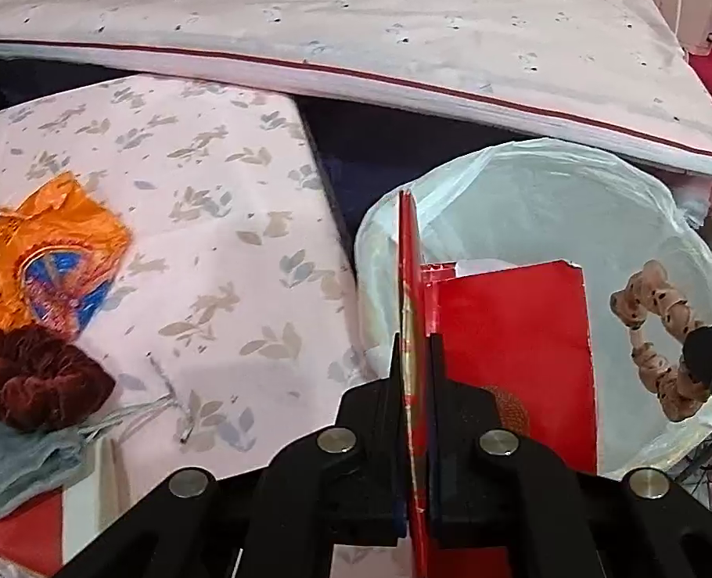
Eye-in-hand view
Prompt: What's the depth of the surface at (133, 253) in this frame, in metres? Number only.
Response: 0.297

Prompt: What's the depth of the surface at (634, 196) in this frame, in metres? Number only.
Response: 0.317

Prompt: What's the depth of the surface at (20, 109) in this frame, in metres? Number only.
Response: 0.389

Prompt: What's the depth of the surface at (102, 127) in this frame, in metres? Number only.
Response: 0.370

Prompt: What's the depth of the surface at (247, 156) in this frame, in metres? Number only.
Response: 0.348

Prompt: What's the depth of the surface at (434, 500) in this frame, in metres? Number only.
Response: 0.074

